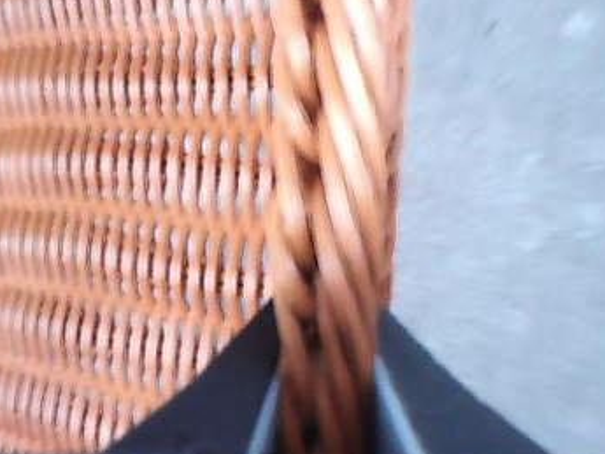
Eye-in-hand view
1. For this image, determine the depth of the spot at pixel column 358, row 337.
0.142 m
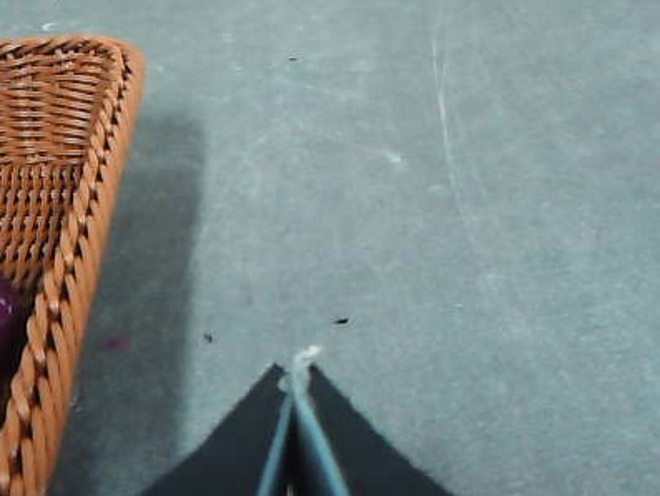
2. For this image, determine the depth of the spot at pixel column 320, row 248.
0.331 m
